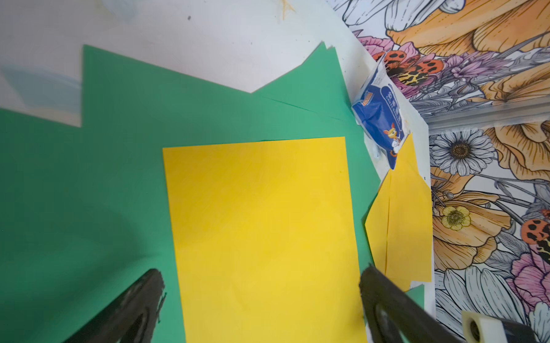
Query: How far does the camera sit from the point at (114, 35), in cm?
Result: 9.8 cm
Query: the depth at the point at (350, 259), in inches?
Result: 9.9 in
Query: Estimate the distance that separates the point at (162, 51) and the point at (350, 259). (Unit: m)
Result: 0.261 m
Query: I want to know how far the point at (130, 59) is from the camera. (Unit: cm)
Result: 10.3 cm
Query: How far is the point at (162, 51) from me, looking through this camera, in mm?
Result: 114 mm
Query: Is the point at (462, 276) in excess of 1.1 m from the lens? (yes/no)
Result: No
